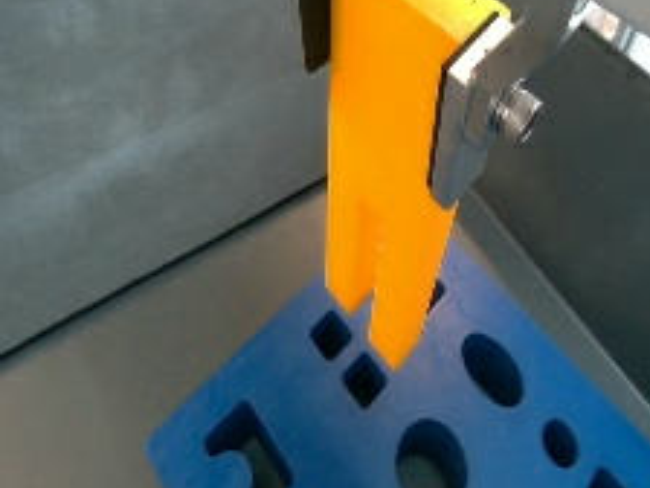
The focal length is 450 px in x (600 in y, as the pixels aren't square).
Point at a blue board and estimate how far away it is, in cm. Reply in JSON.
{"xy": [488, 445], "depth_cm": 27.4}
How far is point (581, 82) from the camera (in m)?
0.352
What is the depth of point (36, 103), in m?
0.340
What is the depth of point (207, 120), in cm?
39.2
